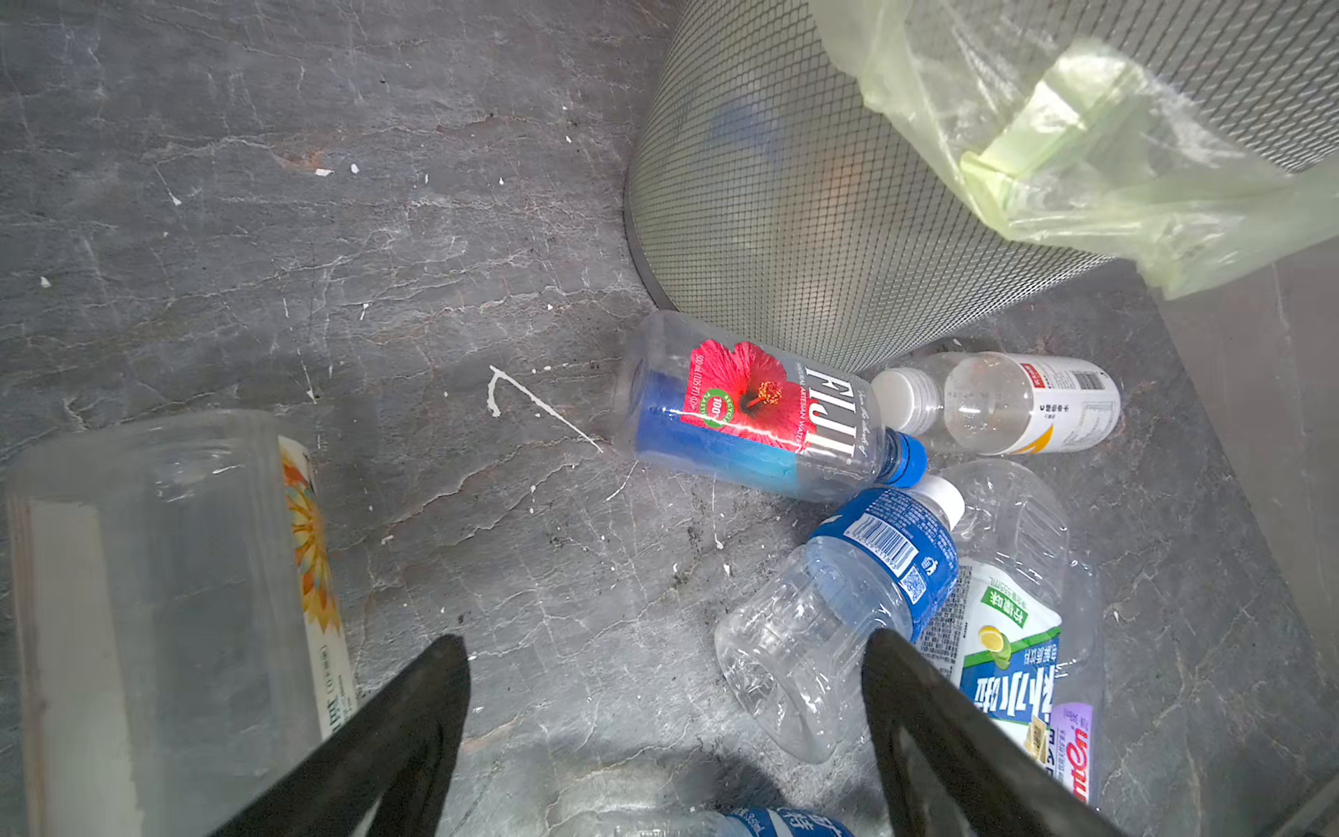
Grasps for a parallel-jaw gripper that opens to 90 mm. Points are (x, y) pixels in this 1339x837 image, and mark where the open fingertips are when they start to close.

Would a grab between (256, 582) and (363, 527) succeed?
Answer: Yes

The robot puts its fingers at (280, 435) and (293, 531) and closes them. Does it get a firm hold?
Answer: No

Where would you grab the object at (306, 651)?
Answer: [[250, 586], [367, 541]]

